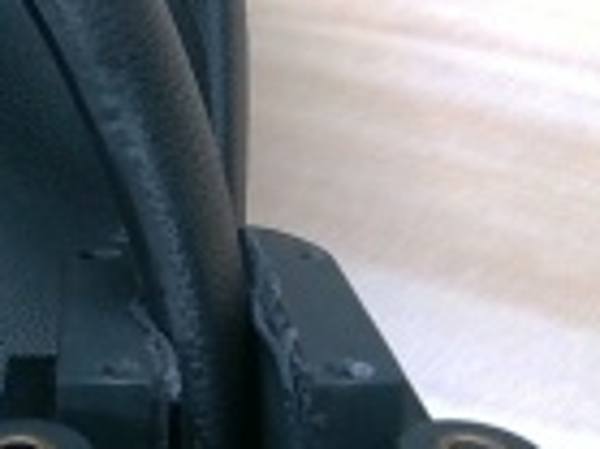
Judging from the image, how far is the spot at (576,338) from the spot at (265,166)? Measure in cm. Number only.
6.5

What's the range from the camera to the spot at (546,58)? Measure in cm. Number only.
20.5

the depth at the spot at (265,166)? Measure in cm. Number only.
19.0

